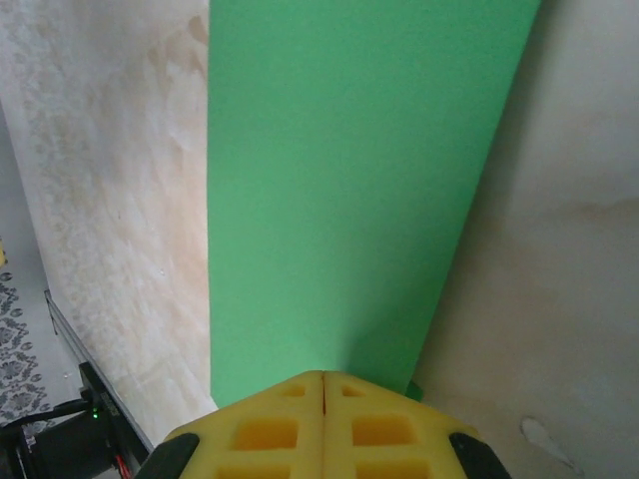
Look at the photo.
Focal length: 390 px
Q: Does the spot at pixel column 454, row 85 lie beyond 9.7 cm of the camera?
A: Nope.
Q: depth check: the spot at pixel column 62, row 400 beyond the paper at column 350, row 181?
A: Yep.
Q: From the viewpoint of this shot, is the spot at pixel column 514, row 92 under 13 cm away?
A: Yep.
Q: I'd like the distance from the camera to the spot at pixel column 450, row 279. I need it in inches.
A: About 3.2 in.
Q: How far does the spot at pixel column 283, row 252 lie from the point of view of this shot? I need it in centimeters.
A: About 11.9 cm.
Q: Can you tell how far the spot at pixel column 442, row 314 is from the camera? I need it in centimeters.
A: About 8.4 cm.
